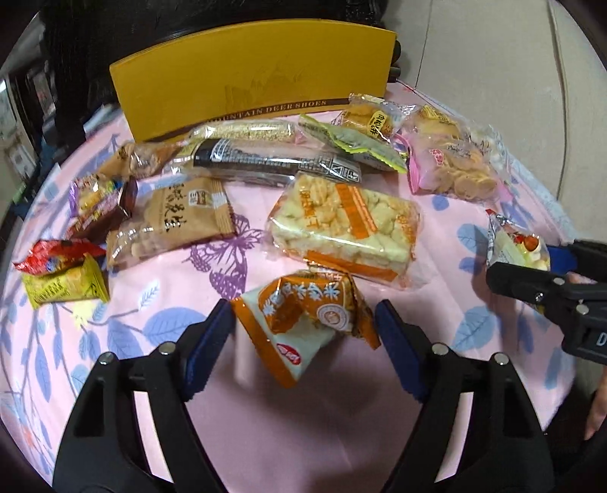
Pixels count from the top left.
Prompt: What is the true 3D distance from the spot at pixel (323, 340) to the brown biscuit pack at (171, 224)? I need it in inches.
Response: About 4.4 inches

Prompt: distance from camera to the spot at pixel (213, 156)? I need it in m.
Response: About 0.153 meters

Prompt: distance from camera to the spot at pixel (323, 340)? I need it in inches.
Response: About 3.8 inches

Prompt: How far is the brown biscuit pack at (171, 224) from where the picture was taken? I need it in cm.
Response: About 12.9 centimeters

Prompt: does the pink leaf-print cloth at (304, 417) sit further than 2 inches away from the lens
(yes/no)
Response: Yes

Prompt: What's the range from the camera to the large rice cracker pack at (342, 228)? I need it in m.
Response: About 0.116 meters

